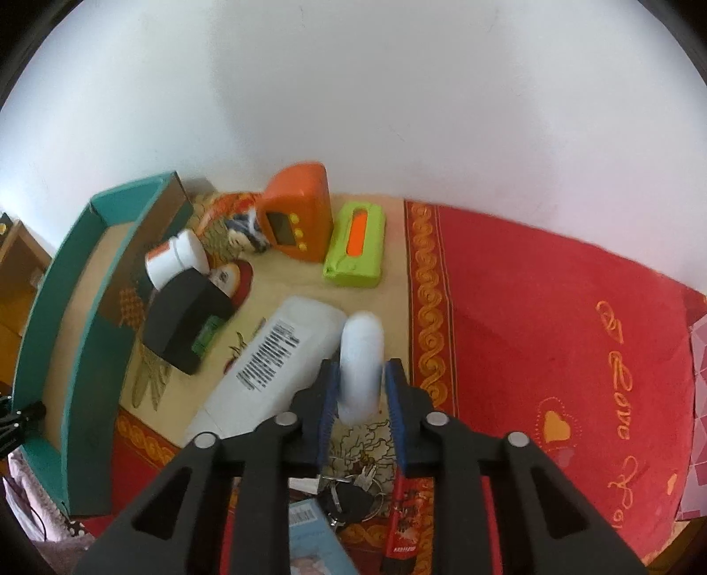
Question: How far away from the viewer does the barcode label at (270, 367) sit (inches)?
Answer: ~5.5 inches

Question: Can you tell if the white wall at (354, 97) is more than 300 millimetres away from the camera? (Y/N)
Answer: N

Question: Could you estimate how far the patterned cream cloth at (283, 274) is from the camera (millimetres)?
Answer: ~200 millimetres

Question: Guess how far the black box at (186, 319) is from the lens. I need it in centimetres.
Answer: ~14.8 centimetres

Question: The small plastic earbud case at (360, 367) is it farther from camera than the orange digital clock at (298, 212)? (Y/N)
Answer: N

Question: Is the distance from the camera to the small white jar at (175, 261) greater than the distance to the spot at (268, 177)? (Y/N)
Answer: N

